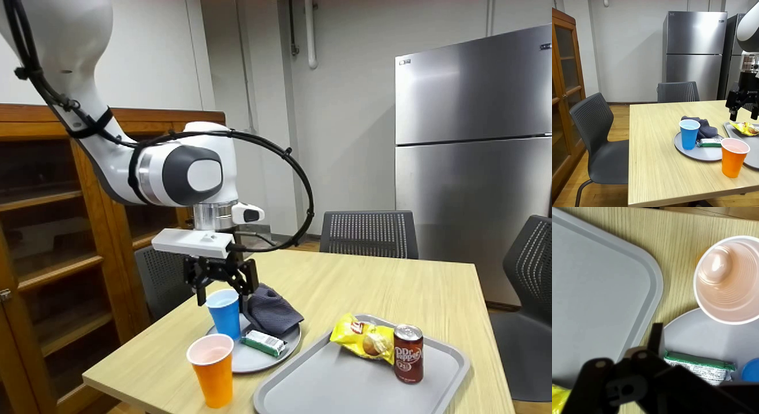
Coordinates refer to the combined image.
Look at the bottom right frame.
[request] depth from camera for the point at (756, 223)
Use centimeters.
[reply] 32.0 cm
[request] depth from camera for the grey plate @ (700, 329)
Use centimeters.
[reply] 37.4 cm
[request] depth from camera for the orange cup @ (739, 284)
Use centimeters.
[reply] 30.9 cm
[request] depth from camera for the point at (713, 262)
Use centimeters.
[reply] 34.0 cm
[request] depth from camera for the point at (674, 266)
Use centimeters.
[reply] 34.6 cm
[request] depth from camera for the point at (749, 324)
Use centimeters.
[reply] 36.7 cm
